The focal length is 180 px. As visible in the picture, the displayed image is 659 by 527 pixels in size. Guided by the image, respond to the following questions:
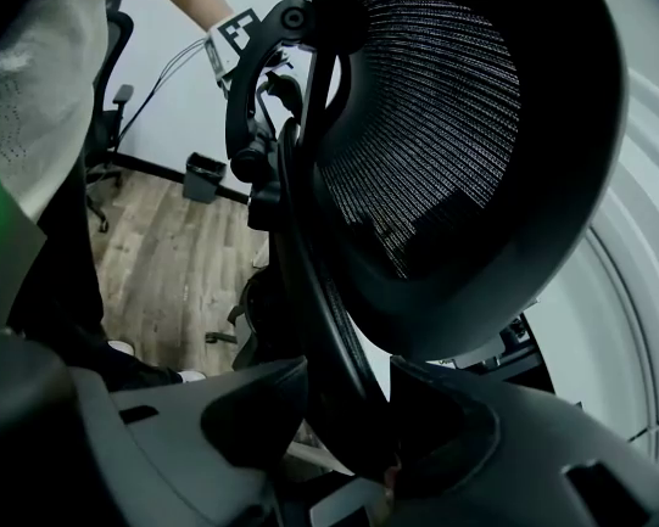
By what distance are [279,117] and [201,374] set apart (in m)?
1.499

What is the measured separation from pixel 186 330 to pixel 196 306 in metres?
0.142

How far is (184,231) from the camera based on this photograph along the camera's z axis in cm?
104.5

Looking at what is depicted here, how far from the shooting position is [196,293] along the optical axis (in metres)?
0.914

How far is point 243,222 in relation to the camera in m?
1.424

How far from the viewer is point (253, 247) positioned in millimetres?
1368

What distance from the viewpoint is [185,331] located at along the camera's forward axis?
773 mm

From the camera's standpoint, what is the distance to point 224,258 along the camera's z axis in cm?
115.5

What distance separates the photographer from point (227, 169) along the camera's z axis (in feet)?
4.067

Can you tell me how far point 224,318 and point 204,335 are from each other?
15.0 cm

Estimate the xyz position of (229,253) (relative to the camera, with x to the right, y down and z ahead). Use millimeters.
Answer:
(-681, -67, 1195)

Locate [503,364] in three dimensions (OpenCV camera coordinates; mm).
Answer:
(952, 571, 676)

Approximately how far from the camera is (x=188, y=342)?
0.754 metres

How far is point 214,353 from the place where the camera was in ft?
2.655

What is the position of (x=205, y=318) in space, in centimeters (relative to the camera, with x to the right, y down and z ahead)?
(-66.5, 28.5, 87.6)
